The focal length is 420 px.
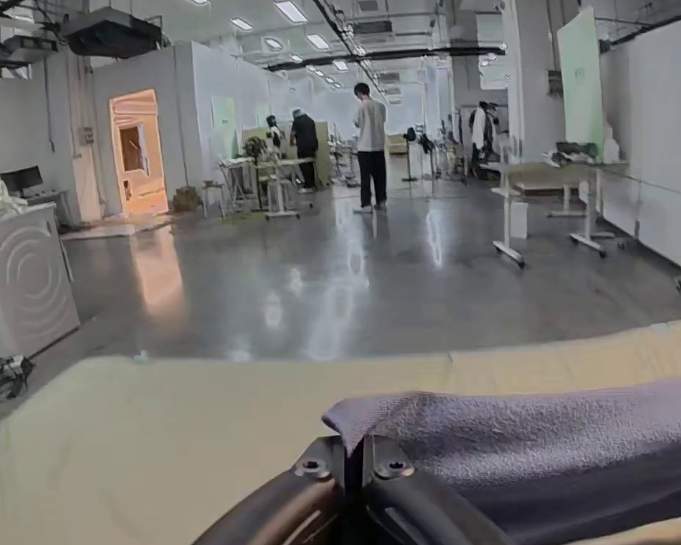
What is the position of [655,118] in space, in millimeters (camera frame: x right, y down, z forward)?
(2389, -1154, 2436)

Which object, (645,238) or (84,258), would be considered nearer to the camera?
(645,238)

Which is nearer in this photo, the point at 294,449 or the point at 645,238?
the point at 294,449

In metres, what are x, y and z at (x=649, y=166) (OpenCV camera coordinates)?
(2.431, -0.821, 2.632)

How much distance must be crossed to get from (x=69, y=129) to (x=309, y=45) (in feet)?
14.66

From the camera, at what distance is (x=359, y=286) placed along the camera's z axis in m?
2.84

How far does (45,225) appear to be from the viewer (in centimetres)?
210.6

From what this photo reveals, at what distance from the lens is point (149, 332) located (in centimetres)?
235.6

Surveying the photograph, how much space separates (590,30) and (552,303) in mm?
2618

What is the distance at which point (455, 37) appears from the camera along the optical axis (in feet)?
20.37

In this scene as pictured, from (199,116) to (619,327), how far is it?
21.218ft

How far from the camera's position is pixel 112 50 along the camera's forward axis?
5.69 m

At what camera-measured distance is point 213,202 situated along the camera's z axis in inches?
249.43

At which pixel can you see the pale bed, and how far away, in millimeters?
[122,454], 682 millimeters

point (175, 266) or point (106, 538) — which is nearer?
point (106, 538)

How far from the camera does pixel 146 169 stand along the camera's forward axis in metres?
6.86

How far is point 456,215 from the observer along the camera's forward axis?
15.212ft

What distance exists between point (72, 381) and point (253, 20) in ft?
24.44
